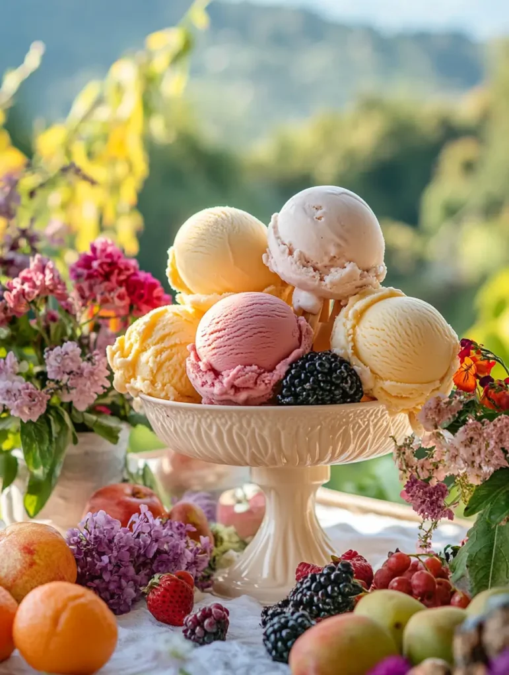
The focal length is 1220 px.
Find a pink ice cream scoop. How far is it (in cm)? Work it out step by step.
Position in the image: (246, 348)
Opposite edges: (196, 389), (290, 310)
Size in pixels = √((290 - 196)² + (389 - 310)²) = 123 px
Real size ≈ 5.6 cm
Depth = focal length × real size / size in pixels = 1220 × 5.6 / 123 = 55.5 cm
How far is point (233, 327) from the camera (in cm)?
55.8
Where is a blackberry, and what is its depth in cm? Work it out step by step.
Position in the image: (319, 381)
Opposite edges: (279, 385), (360, 378)
Size in pixels = √((360 - 279)² + (385 - 378)²) = 81 px
Real size ≈ 3.6 cm
Depth = focal length × real size / size in pixels = 1220 × 3.6 / 81 = 54.2 cm
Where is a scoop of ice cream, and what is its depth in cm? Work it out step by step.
Position in the image: (397, 347)
Opposite edges: (348, 303), (448, 392)
Size in pixels = √((448 - 348)² + (392 - 303)²) = 134 px
Real size ≈ 6.1 cm
Depth = focal length × real size / size in pixels = 1220 × 6.1 / 134 = 55.5 cm
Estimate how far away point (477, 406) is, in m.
0.51
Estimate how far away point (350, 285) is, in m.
0.57
